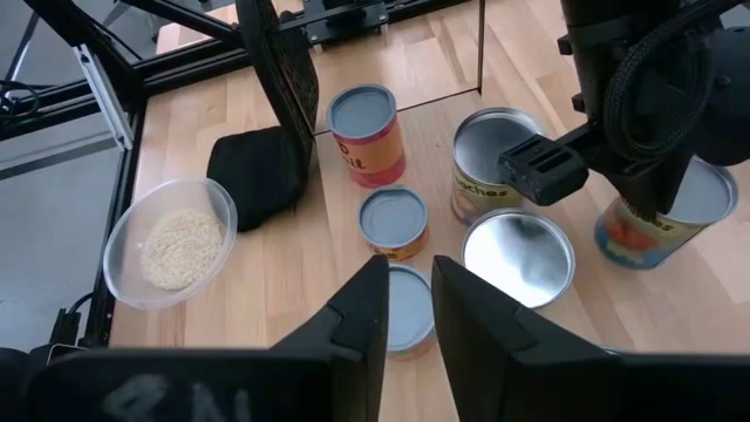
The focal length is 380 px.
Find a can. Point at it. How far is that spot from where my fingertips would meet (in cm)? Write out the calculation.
Where the fingertips would meet: pixel (409, 275), depth ≈ 10.9 cm
Can: pixel (363, 121), depth ≈ 34.5 cm
Ahead = object depth - fingertip depth = 34.5 - 10.9 = 23.6 cm
Right of the fingertips ≈ -1.9 cm
Down from the fingertips ≈ -10.0 cm
Straight-line distance = sqrt(ahead^2 + right^2 + down^2) = sqrt(23.6^2 + (-1.9)^2 + (-10.0)^2) = 25.7 cm
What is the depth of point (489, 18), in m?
0.565
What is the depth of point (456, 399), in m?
0.085
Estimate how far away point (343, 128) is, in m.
0.344
